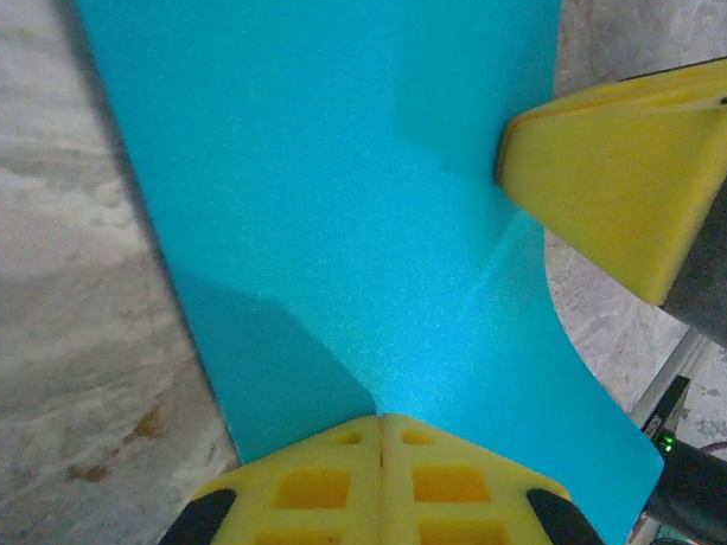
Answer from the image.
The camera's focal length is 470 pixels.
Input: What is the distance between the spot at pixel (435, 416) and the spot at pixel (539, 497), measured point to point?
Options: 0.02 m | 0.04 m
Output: 0.04 m
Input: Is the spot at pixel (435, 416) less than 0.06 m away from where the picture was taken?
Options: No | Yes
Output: No
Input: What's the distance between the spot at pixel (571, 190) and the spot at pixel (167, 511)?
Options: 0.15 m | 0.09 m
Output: 0.09 m
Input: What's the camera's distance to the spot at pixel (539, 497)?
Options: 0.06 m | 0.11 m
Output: 0.06 m
